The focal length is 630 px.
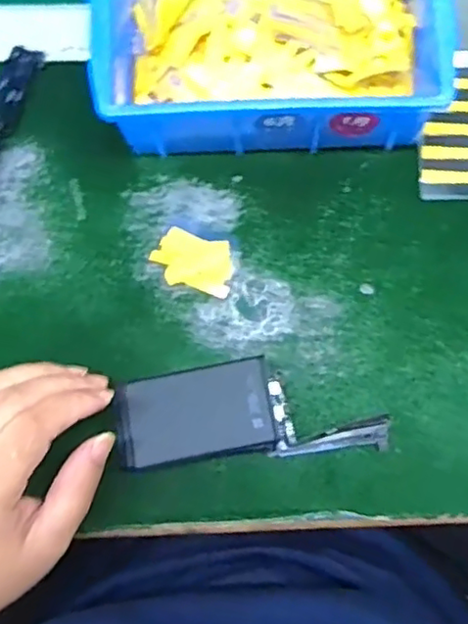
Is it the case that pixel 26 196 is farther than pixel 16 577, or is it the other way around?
pixel 26 196

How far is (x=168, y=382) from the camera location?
351mm

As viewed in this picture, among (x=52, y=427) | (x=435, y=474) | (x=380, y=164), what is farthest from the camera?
(x=380, y=164)

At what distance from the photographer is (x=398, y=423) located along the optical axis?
36.2cm

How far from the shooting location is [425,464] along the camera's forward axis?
356 mm

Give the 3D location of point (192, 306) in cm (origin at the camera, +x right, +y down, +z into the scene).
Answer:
(-2.5, -0.4, 38.4)

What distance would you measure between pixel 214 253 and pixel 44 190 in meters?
0.12

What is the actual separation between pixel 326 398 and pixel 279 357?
37mm

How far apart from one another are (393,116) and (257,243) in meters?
0.11

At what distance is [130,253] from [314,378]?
0.14 metres

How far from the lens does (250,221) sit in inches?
15.57

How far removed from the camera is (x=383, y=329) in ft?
1.23

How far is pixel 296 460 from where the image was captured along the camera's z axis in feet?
1.18

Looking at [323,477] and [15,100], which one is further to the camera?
[15,100]

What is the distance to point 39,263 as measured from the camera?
1.297 feet

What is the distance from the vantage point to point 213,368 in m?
0.35

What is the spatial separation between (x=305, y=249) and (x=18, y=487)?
0.21 m

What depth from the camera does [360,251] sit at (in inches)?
15.30

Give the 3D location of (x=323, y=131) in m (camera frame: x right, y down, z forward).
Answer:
(0.054, -0.108, 0.376)

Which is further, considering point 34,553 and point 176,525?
point 176,525

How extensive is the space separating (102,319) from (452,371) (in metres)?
0.21

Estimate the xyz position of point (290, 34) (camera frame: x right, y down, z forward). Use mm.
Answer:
(35, -170, 388)

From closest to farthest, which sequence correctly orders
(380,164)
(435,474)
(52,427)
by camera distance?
(52,427), (435,474), (380,164)
